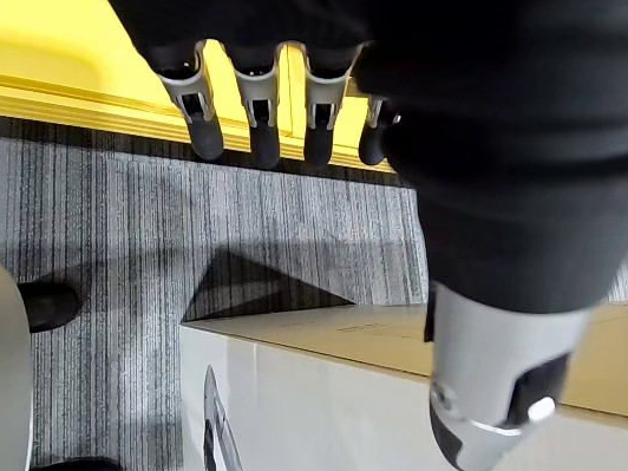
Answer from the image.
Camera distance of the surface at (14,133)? 496 mm.
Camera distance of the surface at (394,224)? 796 mm.
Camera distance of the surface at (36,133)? 508 mm.
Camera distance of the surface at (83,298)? 495 mm.
